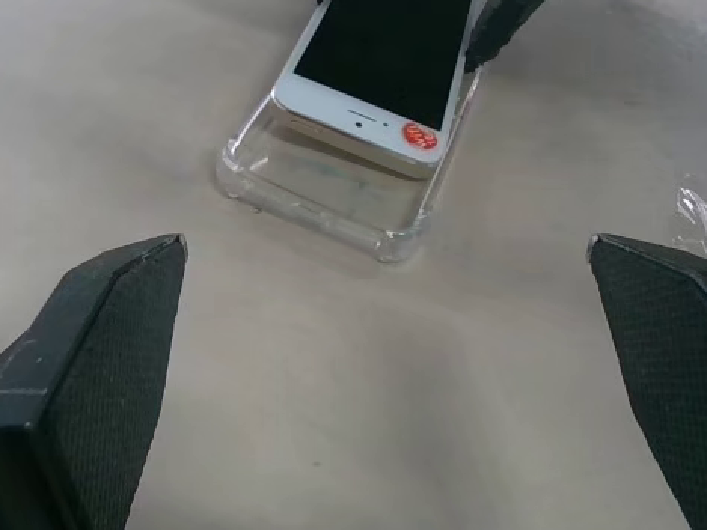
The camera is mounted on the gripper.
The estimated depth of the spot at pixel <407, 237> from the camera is 6 in.
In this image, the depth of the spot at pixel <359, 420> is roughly 5 in.
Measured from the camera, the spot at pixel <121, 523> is 3 in away.
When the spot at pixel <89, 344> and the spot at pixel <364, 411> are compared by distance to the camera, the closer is the spot at pixel <89, 344>.
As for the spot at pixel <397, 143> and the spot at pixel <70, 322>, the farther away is the spot at pixel <397, 143>.
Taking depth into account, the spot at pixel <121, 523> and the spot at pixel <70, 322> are 1 in apart.
